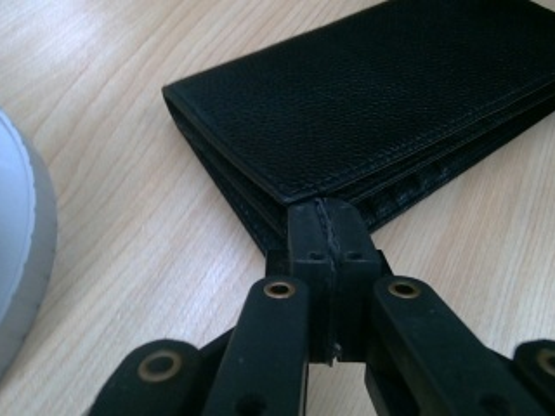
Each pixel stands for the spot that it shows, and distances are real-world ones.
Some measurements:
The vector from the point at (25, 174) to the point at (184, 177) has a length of 2.2in.
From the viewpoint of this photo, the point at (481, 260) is 5.9in away.
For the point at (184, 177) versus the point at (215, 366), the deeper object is the point at (184, 177).
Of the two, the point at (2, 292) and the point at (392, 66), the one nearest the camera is the point at (2, 292).
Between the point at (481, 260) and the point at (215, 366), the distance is 4.9in.
